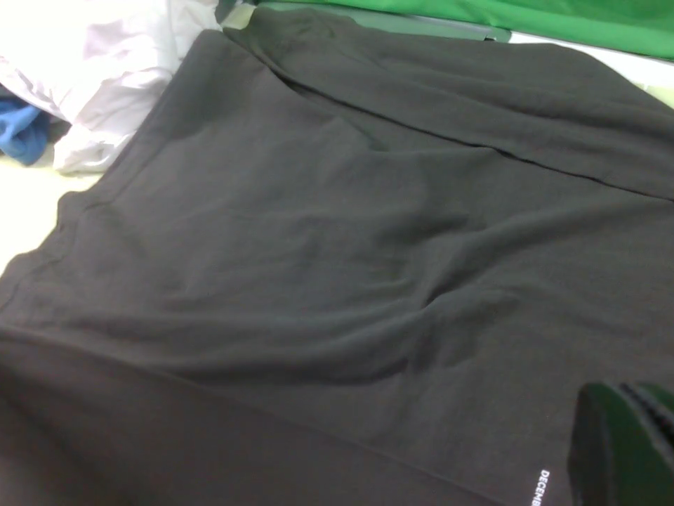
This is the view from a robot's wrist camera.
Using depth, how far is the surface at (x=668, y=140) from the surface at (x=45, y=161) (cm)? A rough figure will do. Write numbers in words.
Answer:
fifty-four centimetres
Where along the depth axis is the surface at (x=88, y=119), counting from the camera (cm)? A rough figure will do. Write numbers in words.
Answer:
fifty-nine centimetres
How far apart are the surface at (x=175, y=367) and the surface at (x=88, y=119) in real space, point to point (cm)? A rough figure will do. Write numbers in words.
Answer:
twenty-seven centimetres
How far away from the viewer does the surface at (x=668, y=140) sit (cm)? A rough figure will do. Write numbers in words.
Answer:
forty-nine centimetres
